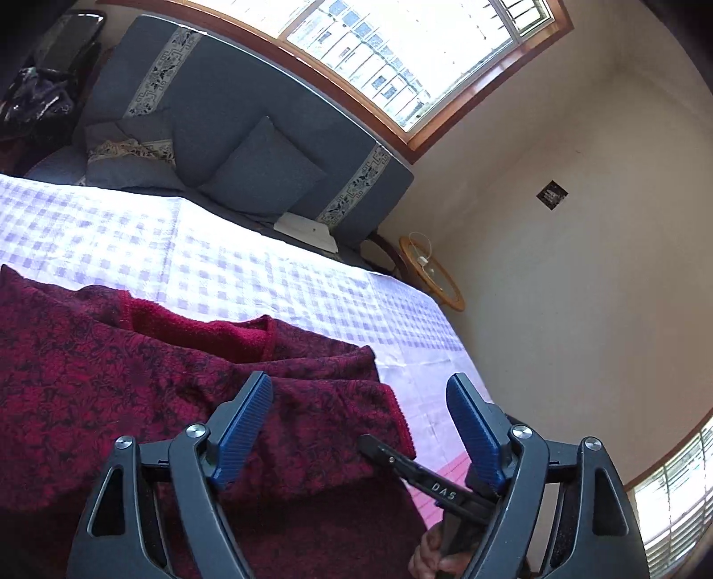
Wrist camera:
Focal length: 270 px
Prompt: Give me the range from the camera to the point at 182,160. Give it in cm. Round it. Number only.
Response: 77

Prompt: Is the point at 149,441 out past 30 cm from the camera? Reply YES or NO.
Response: NO

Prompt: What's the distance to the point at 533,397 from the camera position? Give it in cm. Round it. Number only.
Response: 135

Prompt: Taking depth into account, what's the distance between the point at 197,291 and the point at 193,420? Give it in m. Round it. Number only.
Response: 0.17

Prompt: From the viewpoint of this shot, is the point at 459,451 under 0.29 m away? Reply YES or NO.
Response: NO

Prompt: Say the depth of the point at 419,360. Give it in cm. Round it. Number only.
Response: 55

